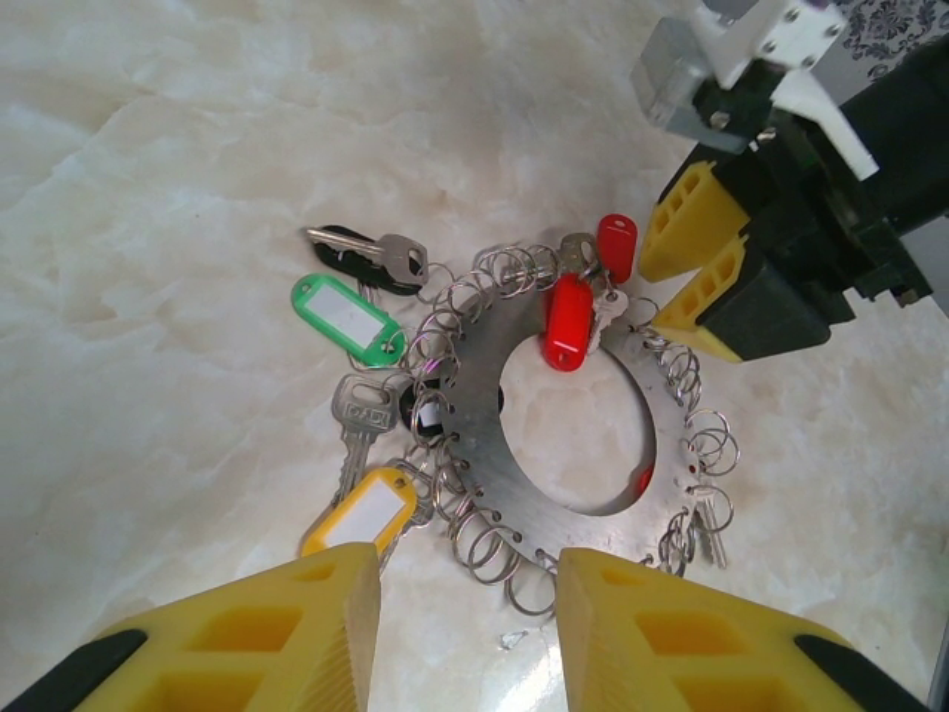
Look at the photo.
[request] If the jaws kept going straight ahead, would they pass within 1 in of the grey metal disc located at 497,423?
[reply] Nope.
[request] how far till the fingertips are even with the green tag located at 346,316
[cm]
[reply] About 14.5 cm.
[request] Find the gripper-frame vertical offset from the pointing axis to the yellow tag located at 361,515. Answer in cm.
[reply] For the arm to point straight at the yellow tag located at 361,515, its up/down shift in the gripper's own frame is 6.5 cm down.
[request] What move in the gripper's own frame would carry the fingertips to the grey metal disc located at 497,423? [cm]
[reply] The gripper should go 1.2 cm right, 5.8 cm down and 13.8 cm forward.
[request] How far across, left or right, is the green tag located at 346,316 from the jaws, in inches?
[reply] I'd say 1.9 in left.
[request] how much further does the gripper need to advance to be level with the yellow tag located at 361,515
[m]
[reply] Estimated 0.089 m.
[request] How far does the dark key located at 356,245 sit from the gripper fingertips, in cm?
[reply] Close to 17.8 cm.
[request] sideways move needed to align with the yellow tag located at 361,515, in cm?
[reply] Should be 3.7 cm left.
